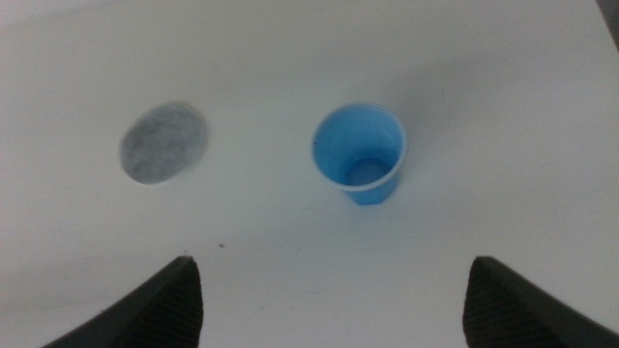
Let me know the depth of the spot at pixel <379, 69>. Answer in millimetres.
Looks like 425 millimetres.
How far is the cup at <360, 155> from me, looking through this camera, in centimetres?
37.9 centimetres or so.
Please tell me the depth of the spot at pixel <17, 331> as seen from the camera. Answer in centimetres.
41.3 centimetres or so.
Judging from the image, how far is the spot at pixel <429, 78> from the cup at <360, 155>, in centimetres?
About 10.3 centimetres.
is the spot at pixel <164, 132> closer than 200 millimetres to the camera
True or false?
false
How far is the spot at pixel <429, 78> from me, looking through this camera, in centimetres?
It's 40.6 centimetres away.
